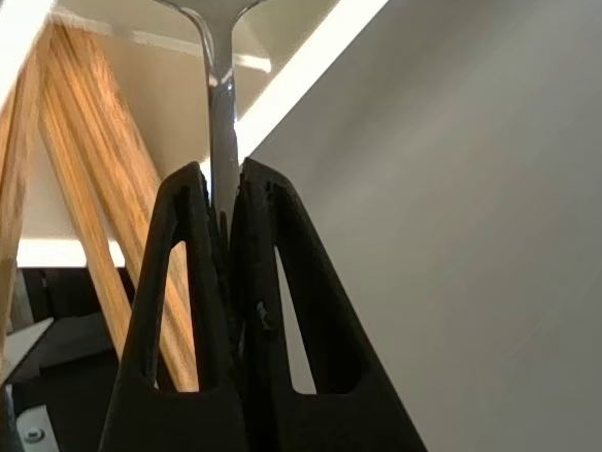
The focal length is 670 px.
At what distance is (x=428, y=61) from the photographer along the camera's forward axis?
44.8 cm

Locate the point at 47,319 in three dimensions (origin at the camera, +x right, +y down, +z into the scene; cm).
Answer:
(-16.1, 6.0, 40.7)

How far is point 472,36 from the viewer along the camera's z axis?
0.441m

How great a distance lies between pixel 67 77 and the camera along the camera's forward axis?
0.614 feet

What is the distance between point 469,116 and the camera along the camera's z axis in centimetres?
43.1

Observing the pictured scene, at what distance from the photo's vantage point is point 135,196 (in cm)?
18.7

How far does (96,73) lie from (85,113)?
0.013 meters

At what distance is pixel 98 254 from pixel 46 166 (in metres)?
0.031

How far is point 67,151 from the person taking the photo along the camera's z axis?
0.185m

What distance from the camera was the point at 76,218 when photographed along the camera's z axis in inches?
7.23

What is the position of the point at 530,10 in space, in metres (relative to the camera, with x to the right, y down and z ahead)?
(0.132, -0.128, 0.429)

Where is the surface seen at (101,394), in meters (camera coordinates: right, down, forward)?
(-0.115, 0.097, 0.371)

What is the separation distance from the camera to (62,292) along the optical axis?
1.374 feet

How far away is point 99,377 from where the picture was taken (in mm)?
374
